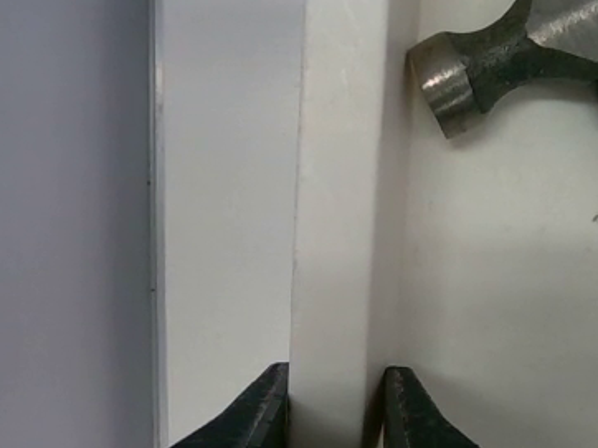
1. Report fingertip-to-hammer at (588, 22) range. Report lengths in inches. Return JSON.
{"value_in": 3.5}
